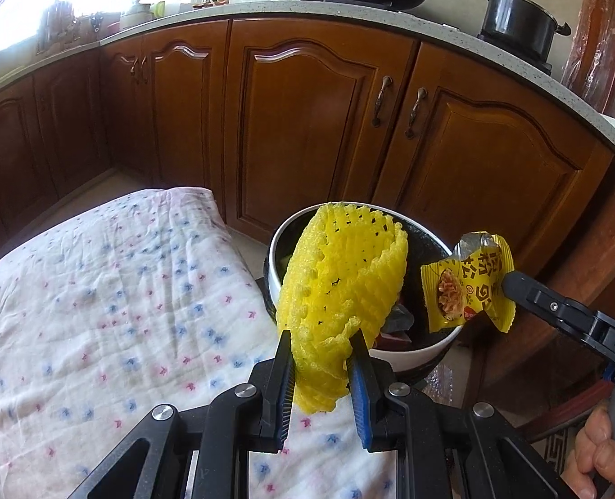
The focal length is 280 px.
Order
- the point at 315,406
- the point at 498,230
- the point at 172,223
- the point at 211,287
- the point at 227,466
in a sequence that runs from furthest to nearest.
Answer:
the point at 498,230 → the point at 172,223 → the point at 211,287 → the point at 315,406 → the point at 227,466

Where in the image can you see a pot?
(519,18)

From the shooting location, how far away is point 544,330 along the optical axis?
552mm

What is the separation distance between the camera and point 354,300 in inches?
4.26

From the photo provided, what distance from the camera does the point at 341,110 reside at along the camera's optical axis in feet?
1.788

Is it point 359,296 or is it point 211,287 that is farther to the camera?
point 211,287

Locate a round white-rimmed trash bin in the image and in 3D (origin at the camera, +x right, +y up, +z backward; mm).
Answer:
(412, 355), at (80, -82, -198)

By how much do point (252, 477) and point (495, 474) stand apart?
165 millimetres

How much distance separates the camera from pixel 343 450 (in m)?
0.160

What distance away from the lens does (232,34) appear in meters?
0.536

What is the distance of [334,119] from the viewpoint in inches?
22.24

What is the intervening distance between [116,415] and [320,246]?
0.202 m

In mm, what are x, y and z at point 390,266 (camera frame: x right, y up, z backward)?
(35, -7, -117)

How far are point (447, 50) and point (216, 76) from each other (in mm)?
566

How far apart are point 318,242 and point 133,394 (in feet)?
0.615

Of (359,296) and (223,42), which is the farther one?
(223,42)

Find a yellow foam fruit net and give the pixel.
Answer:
(344, 283)

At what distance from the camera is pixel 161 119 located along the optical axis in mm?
839

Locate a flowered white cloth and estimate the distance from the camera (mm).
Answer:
[106, 300], 227 mm

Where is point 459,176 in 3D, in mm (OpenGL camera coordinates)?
(311, 153, -514)

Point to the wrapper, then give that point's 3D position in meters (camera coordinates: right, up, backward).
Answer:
(466, 287), at (0.100, -0.023, -0.159)

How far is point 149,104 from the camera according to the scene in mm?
820
